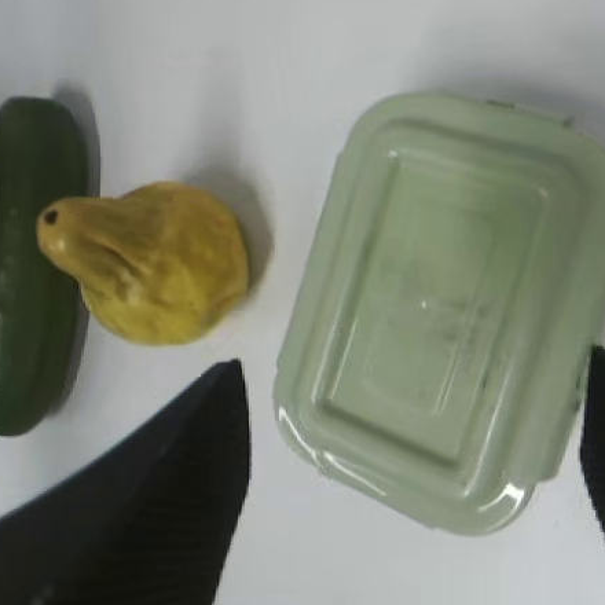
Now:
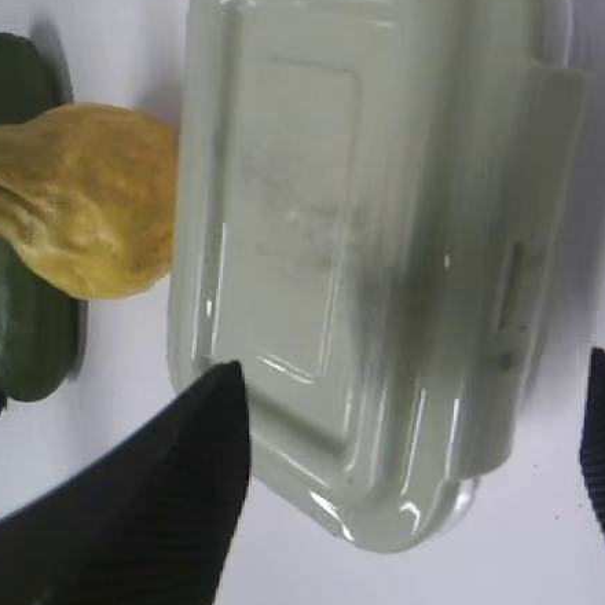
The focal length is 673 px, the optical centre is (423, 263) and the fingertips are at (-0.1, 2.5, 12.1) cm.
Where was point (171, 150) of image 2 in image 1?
[236, 226]
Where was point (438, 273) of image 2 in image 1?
[544, 349]
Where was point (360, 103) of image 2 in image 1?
[497, 240]
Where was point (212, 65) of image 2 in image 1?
[370, 192]
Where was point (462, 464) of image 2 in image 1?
[543, 471]
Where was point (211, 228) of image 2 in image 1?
[347, 307]
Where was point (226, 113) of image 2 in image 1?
[376, 229]
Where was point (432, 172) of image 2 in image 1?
[547, 288]
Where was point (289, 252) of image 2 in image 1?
[418, 328]
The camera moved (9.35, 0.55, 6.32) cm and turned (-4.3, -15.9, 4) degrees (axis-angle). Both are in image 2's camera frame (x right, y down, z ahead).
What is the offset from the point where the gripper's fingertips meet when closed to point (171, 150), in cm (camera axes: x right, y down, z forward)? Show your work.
Same point in image 1: (236, 226)
Lens distortion: small
Without the rotation = (236, 226) rotated by (4.3, 15.9, -4) degrees = (423, 183)
Disparity in x = 423 - 171 = 252 px
Pixels from centre = 423 - 423 = 0 px
Depth = (focal length * move right - pixels from centre * move ahead) / disparity = (673 * 9.35 - 0 * 6.32) / 252 = (6292.55 - 0) / 252 = 6292.55 / 252 = 25.0 cm
Right of the camera = (x - centre x) * depth / focal length = (171 - 423) * 25.0 / 673 = -9.4 cm
Down from the camera = (y - centre y) * depth / focal length = (150 - 263) * 25.0 / 673 = -4.2 cm
Offset = (right, down, depth) - fingertips = (-9.4, -4.2, 25.0) - (-0.1, 2.5, 12.1) = (-9.3, -6.7, 12.9) cm
Between the fingers? no
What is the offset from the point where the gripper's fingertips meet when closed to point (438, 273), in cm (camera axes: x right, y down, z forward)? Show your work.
Same point in image 1: (544, 349)
Lens distortion: small
Without the rotation = (544, 349) rotated by (4.3, 15.9, -4) degrees = (756, 287)
Disparity in x = 756 - 438 = 318 px
Pixels from centre = 756 - 423 = 333 px
Depth = (focal length * move right - pixels from centre * move ahead) / disparity = (673 * 9.35 - 333 * 6.32) / 318 = (6292.55 - 2104.56) / 318 = 4187.99 / 318 = 13.2 cm
Right of the camera = (x - centre x) * depth / focal length = (438 - 423) * 13.2 / 673 = 0.3 cm
Down from the camera = (y - centre y) * depth / focal length = (273 - 263) * 13.2 / 673 = 0.2 cm
Offset = (right, down, depth) - fingertips = (0.3, 0.2, 13.2) - (-0.1, 2.5, 12.1) = (0.4, -2.3, 1.1) cm
Between the fingers? no
